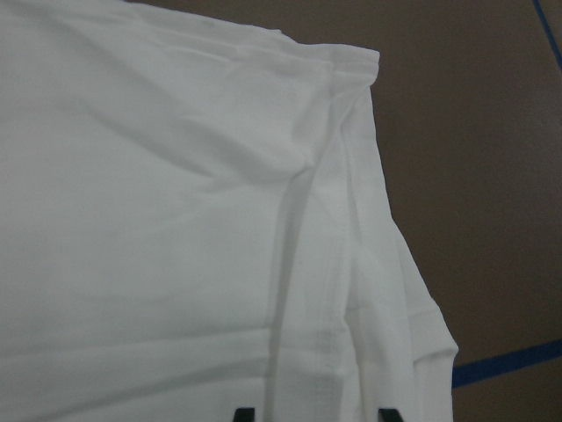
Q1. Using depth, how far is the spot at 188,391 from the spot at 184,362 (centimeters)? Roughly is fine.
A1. 1

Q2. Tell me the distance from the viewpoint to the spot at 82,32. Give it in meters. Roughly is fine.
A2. 0.19

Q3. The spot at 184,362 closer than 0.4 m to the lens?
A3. Yes.

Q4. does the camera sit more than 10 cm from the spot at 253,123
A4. Yes.

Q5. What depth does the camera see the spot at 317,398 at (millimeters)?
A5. 173

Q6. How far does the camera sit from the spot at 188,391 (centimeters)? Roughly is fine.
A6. 16

